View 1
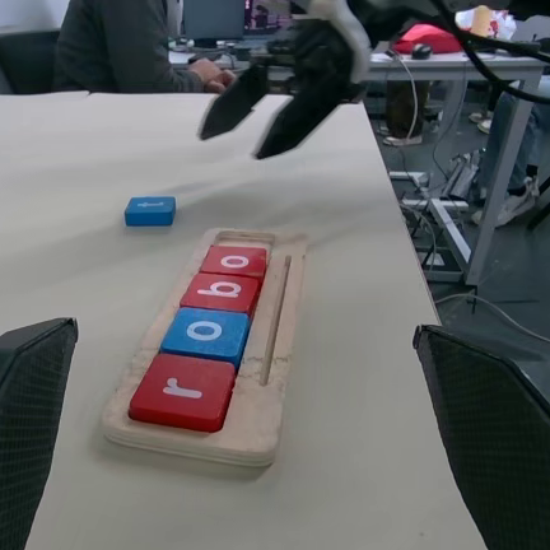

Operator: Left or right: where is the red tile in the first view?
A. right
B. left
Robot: B
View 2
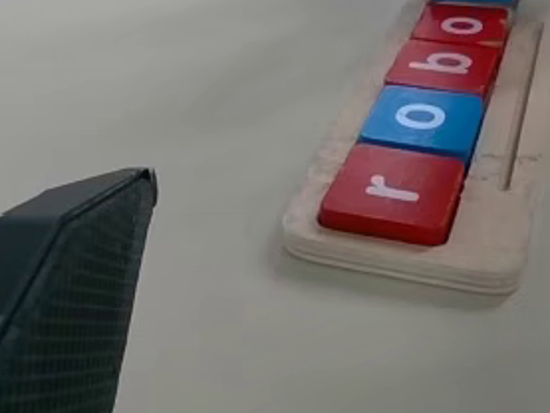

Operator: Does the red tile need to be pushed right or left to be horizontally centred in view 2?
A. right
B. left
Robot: B
